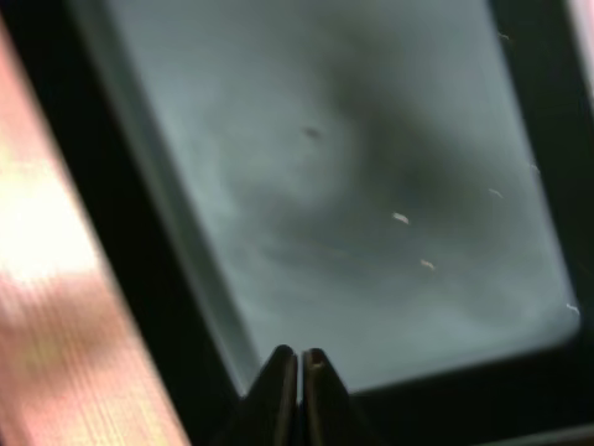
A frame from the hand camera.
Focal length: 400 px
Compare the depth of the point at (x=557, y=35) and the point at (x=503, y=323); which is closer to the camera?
The point at (x=557, y=35)

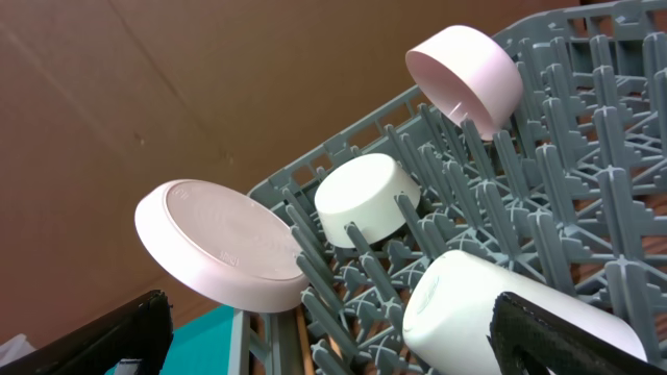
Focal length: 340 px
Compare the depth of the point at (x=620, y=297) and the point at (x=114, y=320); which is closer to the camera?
The point at (x=114, y=320)

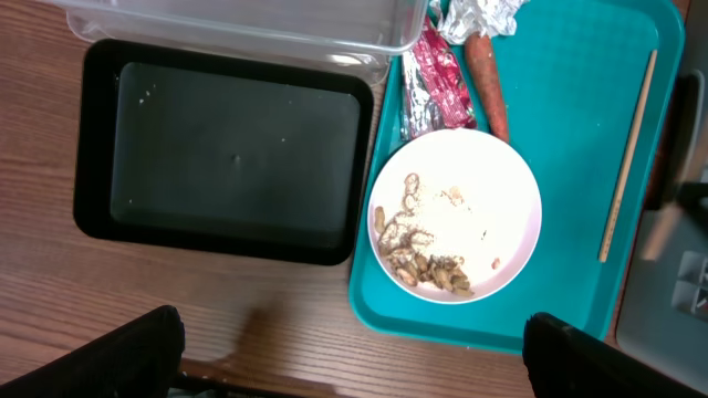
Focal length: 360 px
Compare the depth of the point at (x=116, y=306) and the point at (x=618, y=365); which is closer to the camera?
The point at (x=618, y=365)

